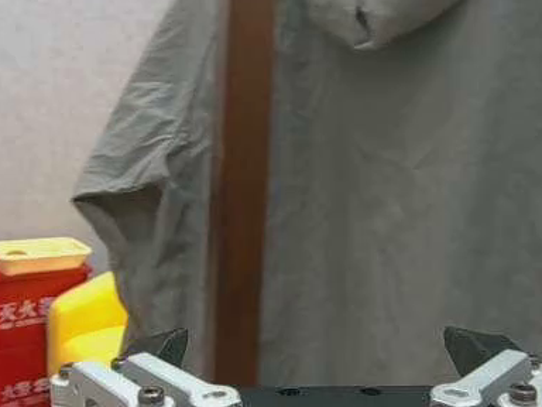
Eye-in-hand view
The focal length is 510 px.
Can you estimate how far the point at (86, 88) is from the red cabinet seen at (20, 346)? No need to be exact.

roughly 0.9 metres

Say the depth of the red cabinet seen at (20, 346). No need to be exact.

roughly 1.6 metres

does the camera sit more than 1.2 metres from the point at (92, 313)

yep

Estimate depth: the point at (65, 218). No need to be exact.

roughly 1.8 metres

How far is the point at (31, 369) to the point at (120, 61)? No need to be exact.

roughly 1.1 metres

